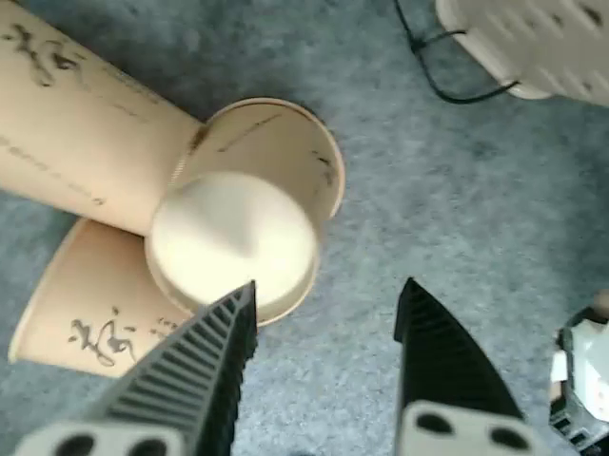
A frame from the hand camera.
Find the distance between the surface at (232, 391) and the camera. Answer: around 98 millimetres
Find the distance between the surface at (517, 432) and the camera. Answer: around 74 millimetres
Find the distance between the surface at (209, 65) and the camera. Answer: around 202 millimetres
Find the distance between the surface at (136, 389) and the camera. Answer: around 86 millimetres
Find the distance between the surface at (442, 290) and the camera. Answer: around 236 millimetres
